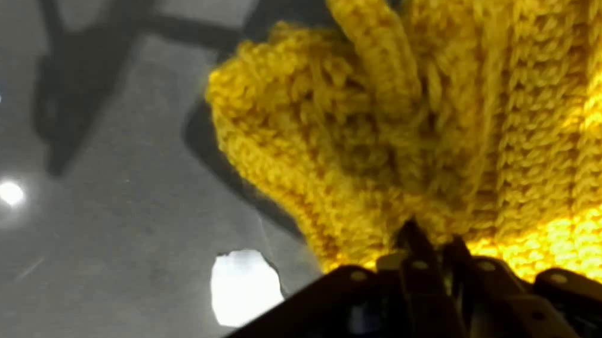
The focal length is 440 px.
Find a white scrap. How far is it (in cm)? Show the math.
Position in the image: (244, 288)
Opposite edges: (211, 297), (278, 274)
Apparent size = sqrt((278 - 211)**2 + (297 - 274)**2) = 71 px
Actual size ~ 3.5 cm
Depth = focal length * actual size / apparent size = 440 * 3.5 / 71 = 21.7 cm
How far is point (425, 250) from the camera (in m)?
0.139
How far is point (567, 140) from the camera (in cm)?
15.8
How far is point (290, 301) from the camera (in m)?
0.109
